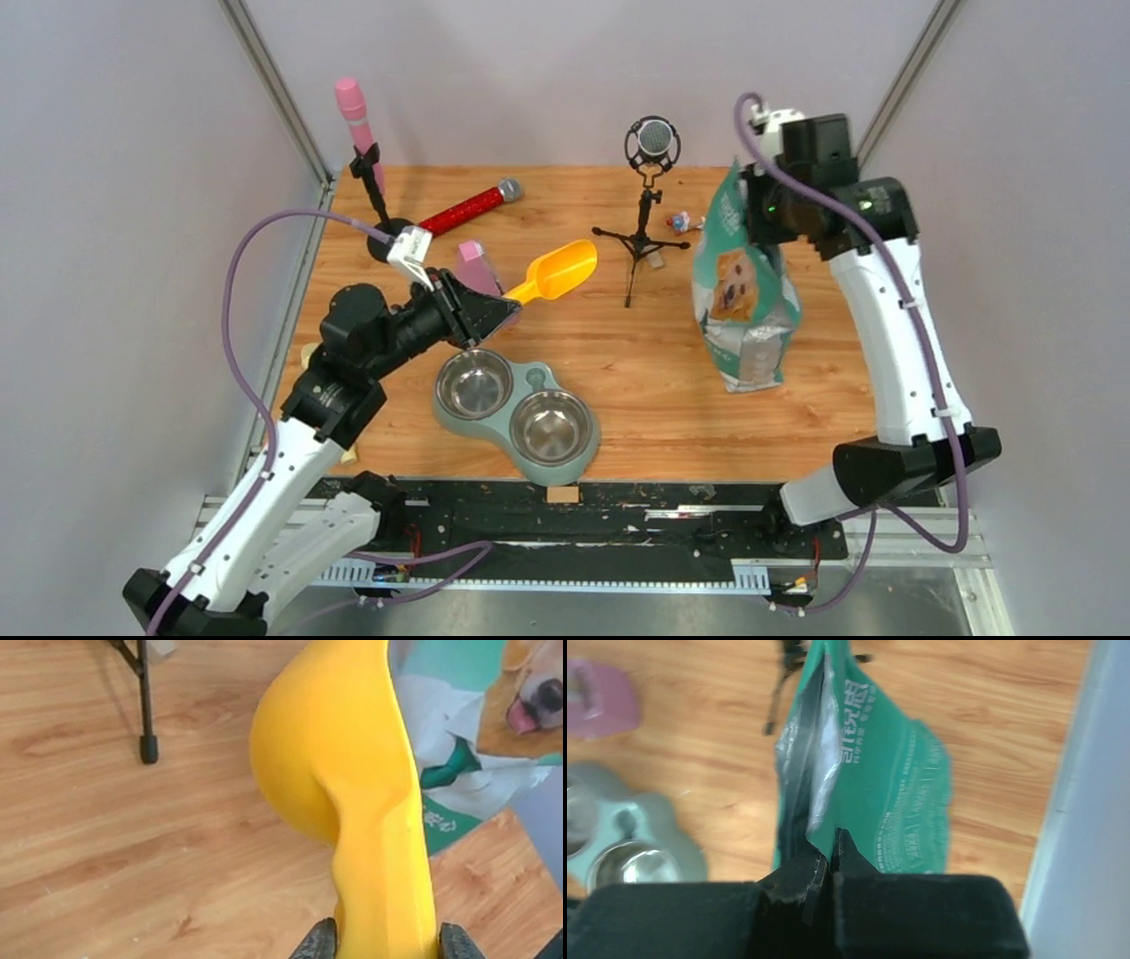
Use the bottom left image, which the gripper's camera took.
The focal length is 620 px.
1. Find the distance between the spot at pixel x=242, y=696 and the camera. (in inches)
23.8 inches
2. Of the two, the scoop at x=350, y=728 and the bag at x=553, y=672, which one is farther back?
the bag
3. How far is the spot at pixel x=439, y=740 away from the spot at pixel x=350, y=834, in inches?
13.2 inches
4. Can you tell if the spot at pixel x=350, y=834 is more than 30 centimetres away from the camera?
no
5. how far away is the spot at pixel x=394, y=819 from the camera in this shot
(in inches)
5.7 inches
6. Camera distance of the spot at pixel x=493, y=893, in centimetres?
68.3 centimetres
